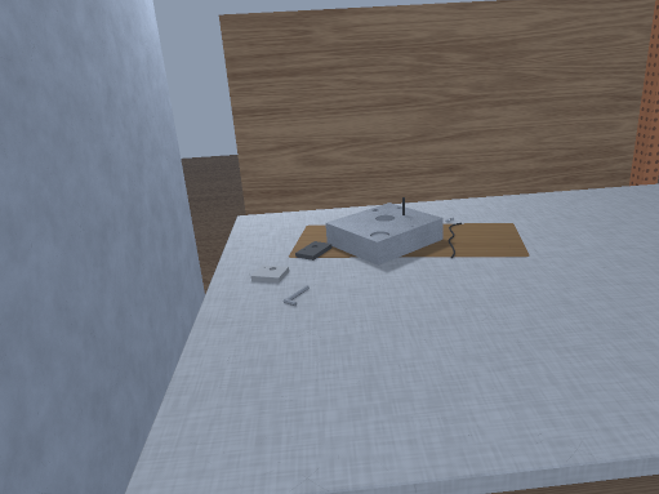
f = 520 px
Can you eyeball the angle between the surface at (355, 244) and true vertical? around 0°
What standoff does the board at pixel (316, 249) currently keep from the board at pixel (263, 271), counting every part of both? around 0.07m
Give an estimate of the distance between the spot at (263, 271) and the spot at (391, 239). around 0.27m
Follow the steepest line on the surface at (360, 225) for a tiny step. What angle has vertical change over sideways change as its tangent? around 0°
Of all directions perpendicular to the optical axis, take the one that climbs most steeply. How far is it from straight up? around 22°
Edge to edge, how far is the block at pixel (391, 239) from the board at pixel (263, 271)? around 0.15m
